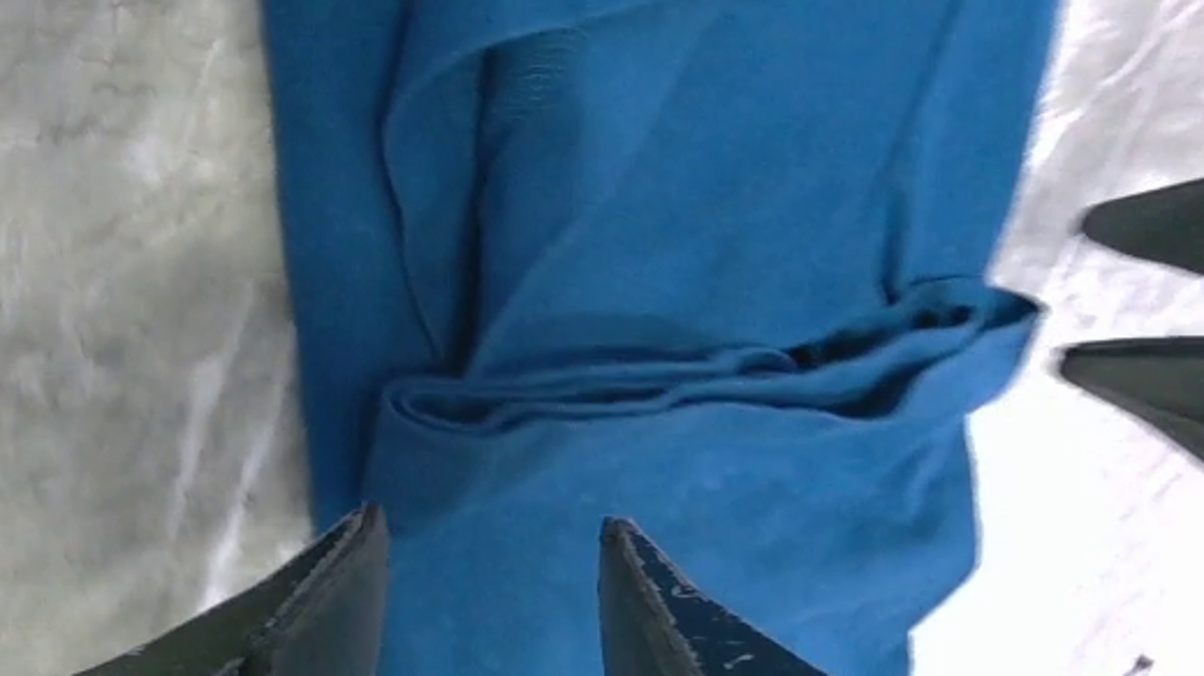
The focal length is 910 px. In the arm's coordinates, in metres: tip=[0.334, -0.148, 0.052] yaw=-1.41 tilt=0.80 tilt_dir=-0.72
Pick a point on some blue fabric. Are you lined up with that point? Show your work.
Blue fabric: at (651, 144)
Where the gripper would land if lowered vertically: (403, 474)
Gap right in the image ≈ 0.063 m
Gap up in the image ≈ 0.056 m
Image right, in the arm's axes = (cos(yaw), sin(yaw)) = (cos(-1.41), sin(-1.41)) = (0.160, -0.987)
Image up, in the arm's axes = (-sin(yaw), cos(yaw)) = (0.987, 0.160)
Move = gap right * image right + gap up * image up = 0.063 * (0.160, -0.987) + 0.056 * (0.987, 0.160) = (0.065, -0.053) m
Target = tip + move = (0.334, -0.148) + (0.065, -0.053) = (0.399, -0.201) m
Length of the move = sqrt(0.065^2 + (-0.053)^2) = 0.084 m
Lined up (within 0.02 m)? 0.084 >= 0.02, so no
